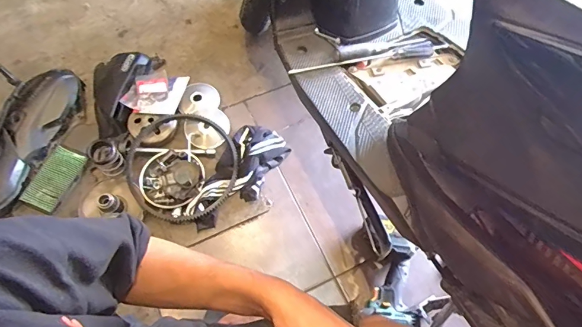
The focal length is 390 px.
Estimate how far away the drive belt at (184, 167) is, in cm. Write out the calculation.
Edges: (125, 168), (238, 168)
True span ≈ 28.3 cm
Span in the image = 238 - 125 = 113 px
Distance = focal length * true span / span in the image = 390 * 28.3 / 113 = 97.7 cm
